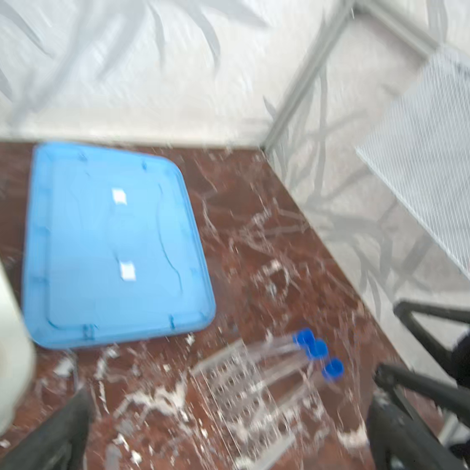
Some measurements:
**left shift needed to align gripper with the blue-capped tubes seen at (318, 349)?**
No

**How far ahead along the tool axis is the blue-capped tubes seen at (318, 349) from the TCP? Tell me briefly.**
Close to 30.6 cm.

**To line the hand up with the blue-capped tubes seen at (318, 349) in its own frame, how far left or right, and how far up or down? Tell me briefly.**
Shift 16.3 cm to the right and 27.3 cm down.

